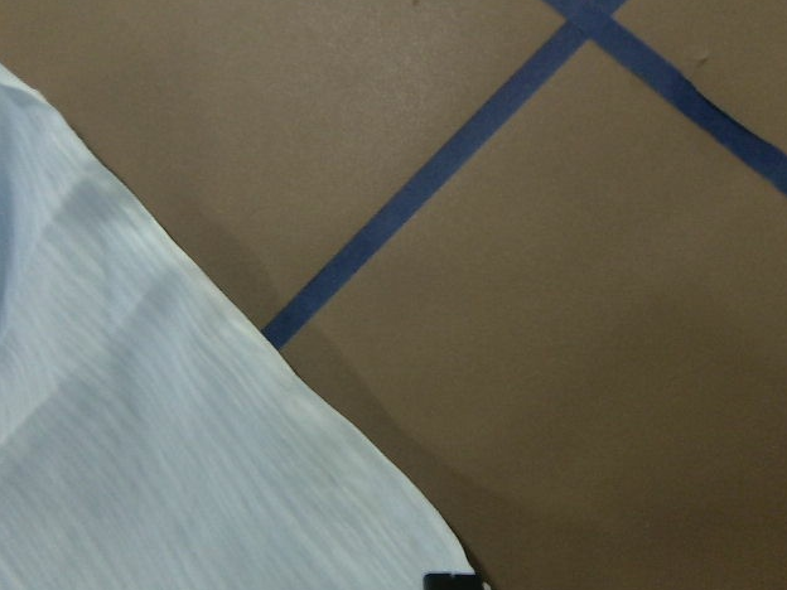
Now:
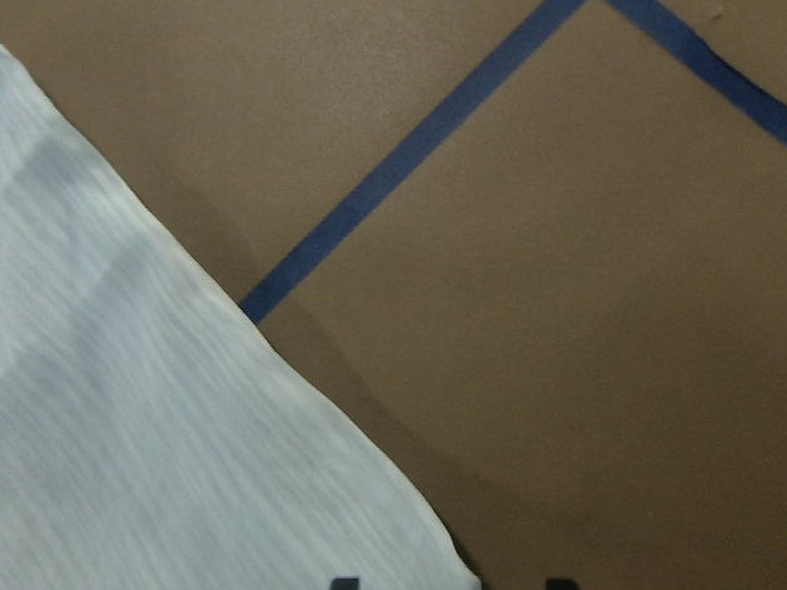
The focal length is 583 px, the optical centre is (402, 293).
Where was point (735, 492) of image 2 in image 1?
[726, 503]
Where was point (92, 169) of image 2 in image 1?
[125, 208]
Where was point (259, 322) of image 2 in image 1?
[281, 348]
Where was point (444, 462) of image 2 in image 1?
[455, 477]
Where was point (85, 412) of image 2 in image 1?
[122, 433]
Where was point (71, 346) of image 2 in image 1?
[108, 372]
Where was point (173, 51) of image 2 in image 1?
[197, 94]
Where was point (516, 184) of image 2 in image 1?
[518, 218]
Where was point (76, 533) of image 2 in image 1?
[115, 546]
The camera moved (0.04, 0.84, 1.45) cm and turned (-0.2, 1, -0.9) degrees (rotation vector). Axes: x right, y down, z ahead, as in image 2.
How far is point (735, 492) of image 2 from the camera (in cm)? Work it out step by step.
Match in image 1: (726, 503)
Lens distortion: small
With the camera's turn undone = (726, 503) rotated by (0.2, -1, 0.9) degrees = (709, 504)
Disparity in x = 709 − 735 = -26 px
Pixels from centre = 709 − 402 = 307 px
Depth = (focal length × move right − pixels from centre × move ahead) ÷ disparity = (583 × 0.04 − 307 × 1.45) ÷ (-26) = (23.32 − 445.15) ÷ (-26) = -421.83 ÷ (-26) = 16.2 cm
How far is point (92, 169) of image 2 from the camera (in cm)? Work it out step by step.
Match in image 1: (125, 208)
Lens distortion: small
With the camera's turn undone = (125, 208) rotated by (0.2, -1, 0.9) degrees = (114, 201)
Disparity in y = 201 − 169 = 32 px
Pixels from centre = 201 − 293 = -92 px
Depth = (focal length × move down − pixels from centre × move ahead) ÷ disparity = (583 × 0.84 − (-92) × 1.45) ÷ 32 = (489.72 − (-133.4)) ÷ 32 = 623.12 ÷ 32 = 19.5 cm
